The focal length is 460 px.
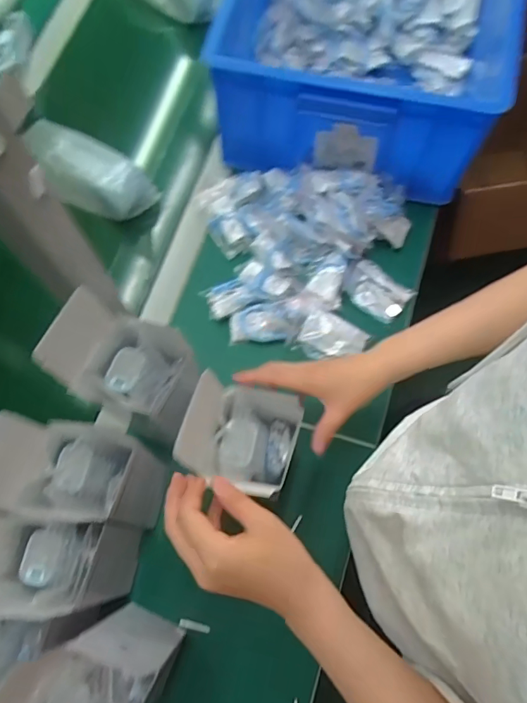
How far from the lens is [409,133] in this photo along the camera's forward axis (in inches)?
23.14

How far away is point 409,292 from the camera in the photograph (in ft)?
2.028

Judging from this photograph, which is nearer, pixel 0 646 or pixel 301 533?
pixel 0 646

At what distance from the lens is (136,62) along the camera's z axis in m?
0.915

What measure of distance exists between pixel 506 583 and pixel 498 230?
50.62 inches

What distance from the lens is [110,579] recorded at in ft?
1.554

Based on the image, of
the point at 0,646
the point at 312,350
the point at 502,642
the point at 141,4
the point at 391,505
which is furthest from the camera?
the point at 141,4

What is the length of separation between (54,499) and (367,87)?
0.524 metres

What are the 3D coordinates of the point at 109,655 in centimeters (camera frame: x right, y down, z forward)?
(-11.7, 23.1, 32.6)

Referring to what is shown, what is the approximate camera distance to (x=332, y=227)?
0.598 metres

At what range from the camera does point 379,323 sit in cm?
61.2

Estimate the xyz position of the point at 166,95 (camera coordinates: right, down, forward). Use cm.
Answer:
(-19.3, -50.1, 96.5)

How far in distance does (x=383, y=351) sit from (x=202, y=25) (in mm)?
667

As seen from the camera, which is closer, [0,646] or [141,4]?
[0,646]

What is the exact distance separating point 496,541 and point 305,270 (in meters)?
0.473

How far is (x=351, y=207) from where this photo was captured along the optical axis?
618mm

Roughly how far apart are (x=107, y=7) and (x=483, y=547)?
0.987m

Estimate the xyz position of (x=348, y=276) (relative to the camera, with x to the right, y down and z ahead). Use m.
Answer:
(0.111, -0.095, 0.619)

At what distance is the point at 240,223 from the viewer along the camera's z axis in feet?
2.109

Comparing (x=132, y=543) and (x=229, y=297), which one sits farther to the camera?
(x=229, y=297)

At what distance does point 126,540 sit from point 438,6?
860 mm

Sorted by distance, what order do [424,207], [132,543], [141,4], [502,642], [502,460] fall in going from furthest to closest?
[141,4] → [424,207] → [132,543] → [502,460] → [502,642]

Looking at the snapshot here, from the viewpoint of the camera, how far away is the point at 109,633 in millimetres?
365
